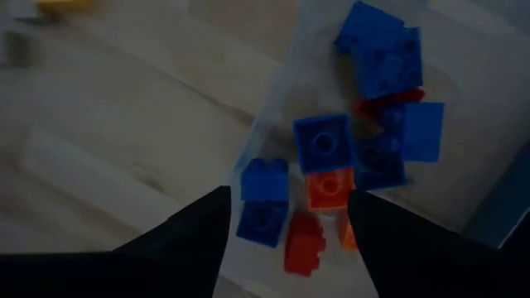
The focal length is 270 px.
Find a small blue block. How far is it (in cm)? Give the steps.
Position in the image: (323, 132)
Edge pixels: (297, 147), (352, 140)
Size in pixels = sqrt((352 - 297)^2 + (147 - 140)^2) = 55 px
Real size: about 3.3 cm
Depth = focal length * real size / size in pixels = 270 * 3.3 / 55 = 16.2 cm
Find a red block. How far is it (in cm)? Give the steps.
Position in the image: (306, 241)
Edge pixels: (286, 240), (324, 248)
Size in pixels = sqrt((324 - 286)^2 + (248 - 240)^2) = 39 px
Real size: about 2.6 cm
Depth = focal length * real size / size in pixels = 270 * 2.6 / 39 = 18.0 cm
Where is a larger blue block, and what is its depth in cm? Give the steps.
Position in the image: (263, 176)
Edge pixels: (240, 180), (287, 180)
Size in pixels = 287 - 240 = 47 px
Real size: about 3.2 cm
Depth = focal length * real size / size in pixels = 270 * 3.2 / 47 = 18.4 cm
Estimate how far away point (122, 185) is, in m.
0.228
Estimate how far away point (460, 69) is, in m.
0.189
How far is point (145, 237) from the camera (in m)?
0.065
